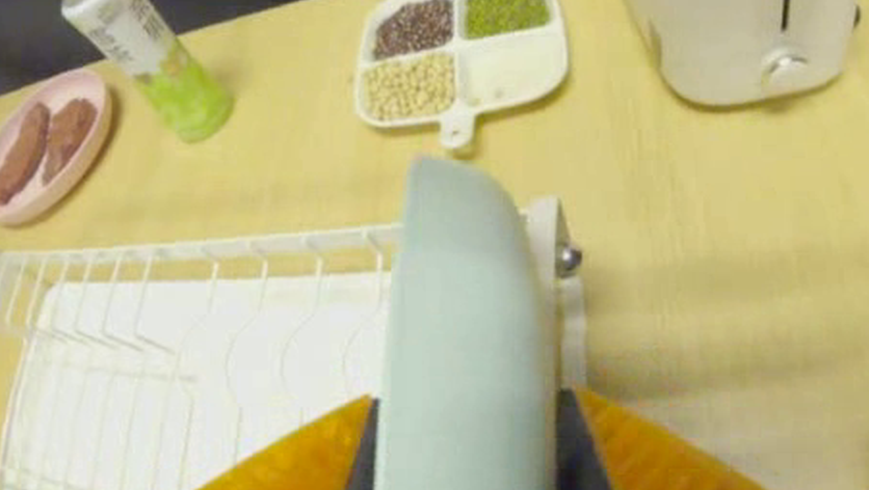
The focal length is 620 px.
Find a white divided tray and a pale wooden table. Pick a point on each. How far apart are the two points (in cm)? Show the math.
White divided tray: at (463, 49), depth ≈ 49.5 cm
Pale wooden table: at (819, 261), depth ≈ 31.2 cm
Gap in the image plane ≈ 26.7 cm
Depth gap = 49.5 - 31.2 = 18.3 cm
Total distance = √(gap in the image plane² + depth gap²) = √(26.7² + 18.3²) = 32.4 cm
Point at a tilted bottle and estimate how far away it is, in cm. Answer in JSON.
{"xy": [141, 39], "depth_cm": 41.7}
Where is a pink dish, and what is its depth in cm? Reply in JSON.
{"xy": [43, 149], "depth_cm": 56.8}
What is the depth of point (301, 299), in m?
0.367
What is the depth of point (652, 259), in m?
0.343
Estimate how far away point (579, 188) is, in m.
0.392
